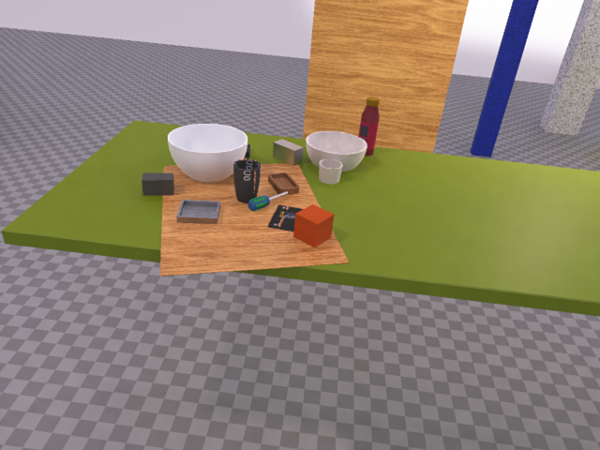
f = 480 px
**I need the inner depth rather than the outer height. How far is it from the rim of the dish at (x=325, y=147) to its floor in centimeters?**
approximately 4 cm

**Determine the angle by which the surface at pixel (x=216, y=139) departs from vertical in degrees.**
approximately 17°

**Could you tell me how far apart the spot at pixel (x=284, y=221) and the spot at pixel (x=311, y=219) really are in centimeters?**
approximately 9 cm

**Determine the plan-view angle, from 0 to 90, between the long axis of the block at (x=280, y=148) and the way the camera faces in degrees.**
approximately 53°

